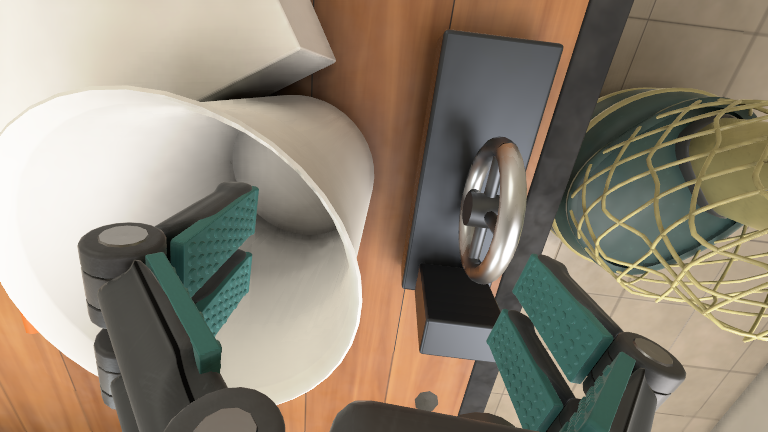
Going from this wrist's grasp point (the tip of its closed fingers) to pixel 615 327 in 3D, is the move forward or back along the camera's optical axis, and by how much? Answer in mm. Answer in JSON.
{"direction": "back", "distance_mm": 41}

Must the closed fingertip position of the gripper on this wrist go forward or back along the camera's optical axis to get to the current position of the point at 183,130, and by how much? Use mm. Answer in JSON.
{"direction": "forward", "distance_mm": 96}

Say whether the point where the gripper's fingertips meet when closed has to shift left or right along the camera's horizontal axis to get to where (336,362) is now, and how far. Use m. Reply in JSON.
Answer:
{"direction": "left", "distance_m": 0.026}

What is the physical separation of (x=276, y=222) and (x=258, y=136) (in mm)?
271

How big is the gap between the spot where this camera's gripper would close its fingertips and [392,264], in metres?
0.268

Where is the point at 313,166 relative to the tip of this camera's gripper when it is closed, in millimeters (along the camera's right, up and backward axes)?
(-36, 49, -24)

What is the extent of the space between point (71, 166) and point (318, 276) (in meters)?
0.179

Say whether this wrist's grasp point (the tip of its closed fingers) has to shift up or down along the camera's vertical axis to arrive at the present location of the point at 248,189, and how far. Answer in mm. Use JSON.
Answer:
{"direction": "up", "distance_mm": 34}

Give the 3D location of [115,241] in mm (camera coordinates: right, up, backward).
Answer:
(-60, -6, -69)

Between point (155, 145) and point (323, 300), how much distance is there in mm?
160

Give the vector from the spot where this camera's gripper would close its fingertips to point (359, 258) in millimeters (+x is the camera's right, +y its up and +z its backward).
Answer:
(-32, -30, -264)

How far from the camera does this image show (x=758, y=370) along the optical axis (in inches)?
55.37

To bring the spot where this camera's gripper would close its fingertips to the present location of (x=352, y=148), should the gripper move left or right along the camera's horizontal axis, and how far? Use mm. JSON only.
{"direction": "left", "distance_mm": 27}

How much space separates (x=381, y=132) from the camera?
1.097 ft

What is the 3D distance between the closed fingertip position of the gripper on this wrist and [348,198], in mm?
71

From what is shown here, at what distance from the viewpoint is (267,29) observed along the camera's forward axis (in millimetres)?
187

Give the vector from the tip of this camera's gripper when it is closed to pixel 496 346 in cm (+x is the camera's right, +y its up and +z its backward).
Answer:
(4.9, -3.4, -0.4)

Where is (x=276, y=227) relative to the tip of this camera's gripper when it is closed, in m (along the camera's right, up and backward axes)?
(-0.132, 0.010, -0.244)

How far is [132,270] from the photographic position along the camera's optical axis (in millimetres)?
67

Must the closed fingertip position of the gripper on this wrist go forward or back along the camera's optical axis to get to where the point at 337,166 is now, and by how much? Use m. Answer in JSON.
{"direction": "forward", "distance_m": 0.062}
